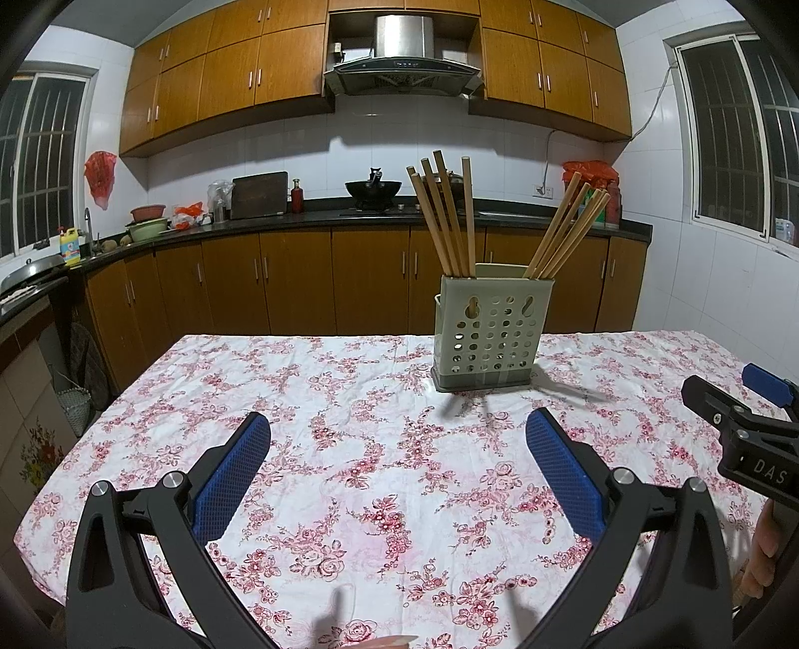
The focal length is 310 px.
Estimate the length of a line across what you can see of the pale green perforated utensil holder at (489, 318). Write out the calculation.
Physical size ≈ 15.9 cm
Opposite edges: (490, 388), (495, 264)
Size in the image = sqrt((495 - 490)^2 + (388 - 264)^2) = 124 px
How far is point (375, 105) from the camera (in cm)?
167.3
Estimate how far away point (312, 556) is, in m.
0.17
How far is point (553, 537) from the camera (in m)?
0.18
